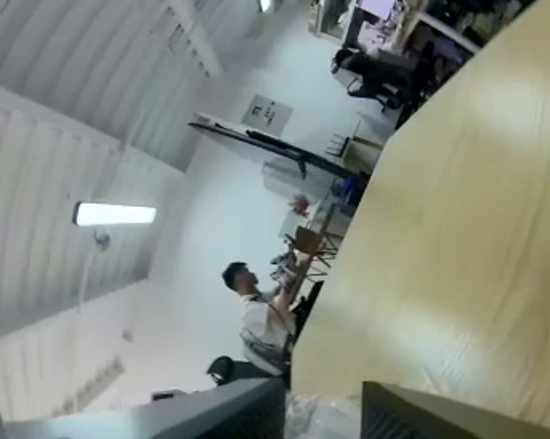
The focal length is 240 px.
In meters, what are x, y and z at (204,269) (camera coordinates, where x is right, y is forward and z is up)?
(-1.048, 3.534, -0.716)

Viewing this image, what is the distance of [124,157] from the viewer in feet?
8.302

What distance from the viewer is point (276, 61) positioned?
351.2cm

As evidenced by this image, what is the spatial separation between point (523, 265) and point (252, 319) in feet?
5.581

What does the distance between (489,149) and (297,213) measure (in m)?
2.366

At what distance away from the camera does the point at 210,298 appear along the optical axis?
3.485 meters

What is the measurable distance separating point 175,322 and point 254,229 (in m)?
1.921

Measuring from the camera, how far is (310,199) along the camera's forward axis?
268.6 centimetres

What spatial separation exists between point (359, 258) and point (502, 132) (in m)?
0.286

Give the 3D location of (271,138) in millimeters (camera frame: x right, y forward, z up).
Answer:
(-35, 1932, 638)

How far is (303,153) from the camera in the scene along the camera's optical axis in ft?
6.224

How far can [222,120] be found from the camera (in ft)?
11.477

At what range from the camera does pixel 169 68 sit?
8.782 ft

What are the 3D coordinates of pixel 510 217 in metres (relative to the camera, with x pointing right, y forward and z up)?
(0.138, 0.104, 0.008)

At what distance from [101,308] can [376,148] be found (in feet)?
13.786

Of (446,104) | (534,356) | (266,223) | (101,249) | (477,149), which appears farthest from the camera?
(266,223)

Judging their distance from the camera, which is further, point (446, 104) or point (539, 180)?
point (446, 104)

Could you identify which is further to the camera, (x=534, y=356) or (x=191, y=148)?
(x=191, y=148)

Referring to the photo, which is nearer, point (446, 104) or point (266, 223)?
point (446, 104)

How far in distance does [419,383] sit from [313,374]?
0.268m

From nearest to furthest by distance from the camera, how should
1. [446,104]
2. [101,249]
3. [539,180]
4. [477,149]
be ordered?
[539,180] → [477,149] → [446,104] → [101,249]

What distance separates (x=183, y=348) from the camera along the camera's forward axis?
349.4 cm

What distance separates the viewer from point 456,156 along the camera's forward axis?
0.201m
